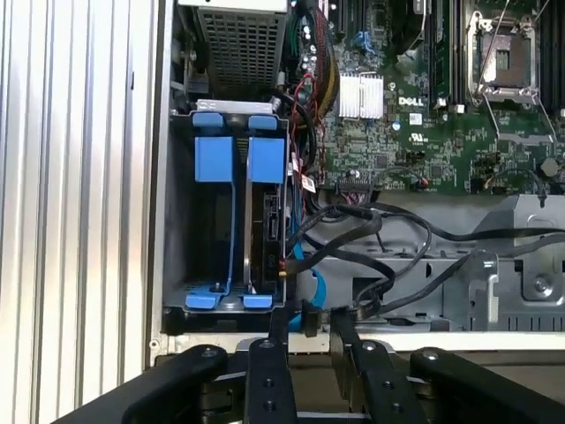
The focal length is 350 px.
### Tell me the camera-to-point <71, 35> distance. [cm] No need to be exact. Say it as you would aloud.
Thirty-four centimetres

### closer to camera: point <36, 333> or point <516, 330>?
Point <516, 330>

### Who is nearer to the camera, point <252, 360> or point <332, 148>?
Point <252, 360>

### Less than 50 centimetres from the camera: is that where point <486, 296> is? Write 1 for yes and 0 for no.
1

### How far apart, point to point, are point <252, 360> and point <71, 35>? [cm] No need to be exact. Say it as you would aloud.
Thirty-eight centimetres

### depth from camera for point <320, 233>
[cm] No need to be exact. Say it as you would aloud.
Thirty-six centimetres

